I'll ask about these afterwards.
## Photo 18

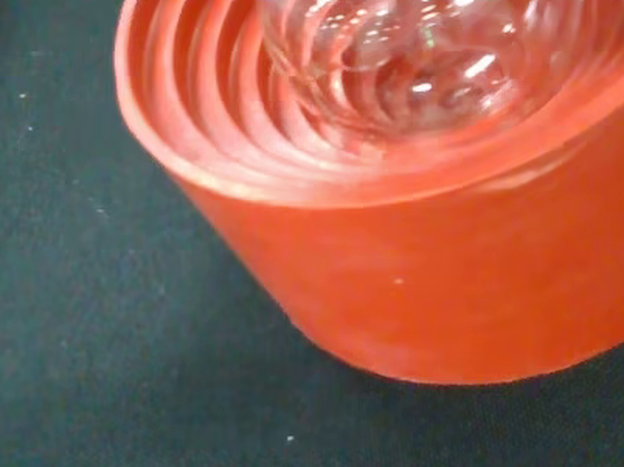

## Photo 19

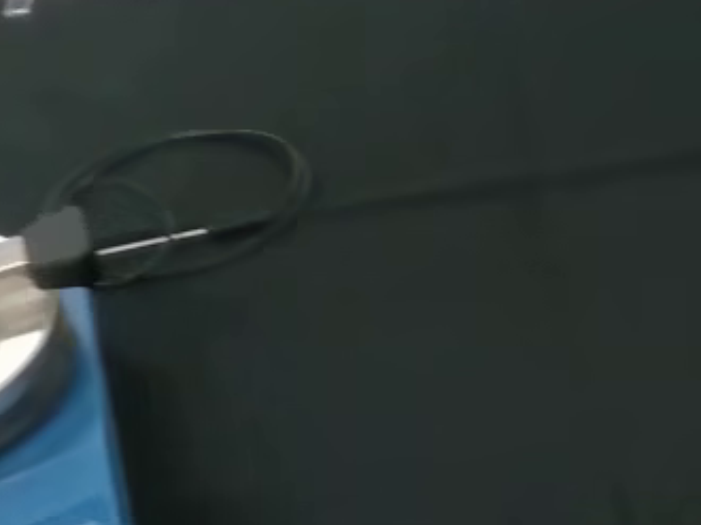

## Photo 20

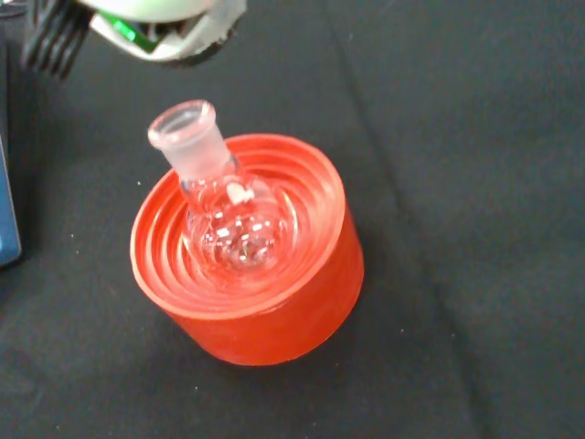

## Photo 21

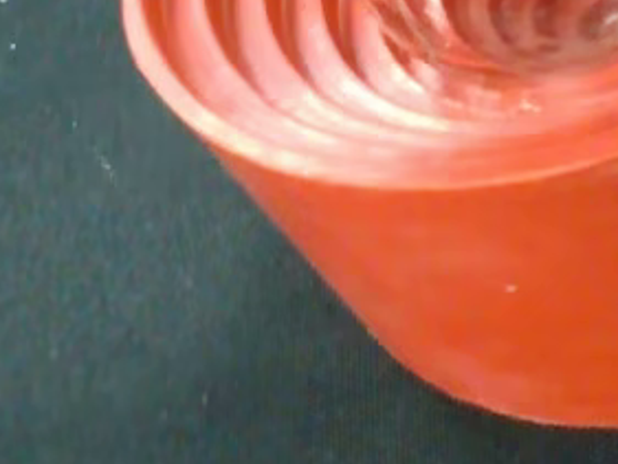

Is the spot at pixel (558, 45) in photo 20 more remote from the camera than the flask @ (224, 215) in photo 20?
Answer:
Yep
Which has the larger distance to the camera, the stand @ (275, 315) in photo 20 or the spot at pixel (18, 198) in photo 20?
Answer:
The spot at pixel (18, 198) in photo 20
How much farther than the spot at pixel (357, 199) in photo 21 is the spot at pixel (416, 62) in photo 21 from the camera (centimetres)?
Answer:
2.9 cm
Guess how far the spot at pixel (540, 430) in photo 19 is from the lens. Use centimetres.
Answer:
62.1 cm
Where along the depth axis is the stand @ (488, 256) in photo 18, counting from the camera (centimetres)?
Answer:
12.0 cm
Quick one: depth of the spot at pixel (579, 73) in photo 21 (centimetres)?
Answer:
13.9 cm
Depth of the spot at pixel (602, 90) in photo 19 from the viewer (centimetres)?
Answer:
83.4 cm
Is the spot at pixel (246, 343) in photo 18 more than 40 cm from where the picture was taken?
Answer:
Nope
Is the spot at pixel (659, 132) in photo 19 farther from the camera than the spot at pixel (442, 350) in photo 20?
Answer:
Yep
